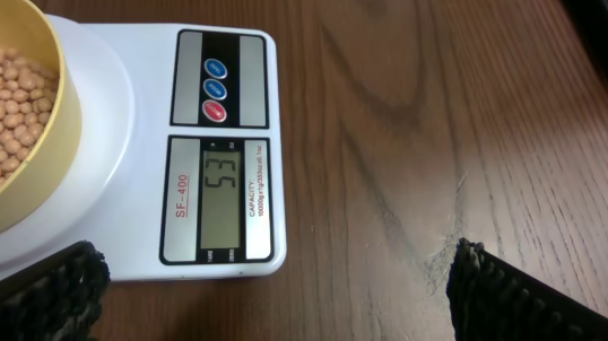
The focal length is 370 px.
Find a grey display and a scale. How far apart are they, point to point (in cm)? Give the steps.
Grey display: pixel (223, 162), depth ≈ 20.1 cm
Scale: pixel (170, 192), depth ≈ 18.8 cm
Offset in the image plane ≈ 2.9 cm
Depth offset = 20.1 − 18.8 = 1.3 cm
Total distance = √(offset in the image plane² + depth offset²) = √(2.9² + 1.3²) = 3.2 cm
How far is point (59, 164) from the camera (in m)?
0.153
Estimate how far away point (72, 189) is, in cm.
16.8
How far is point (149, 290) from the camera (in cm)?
18.8
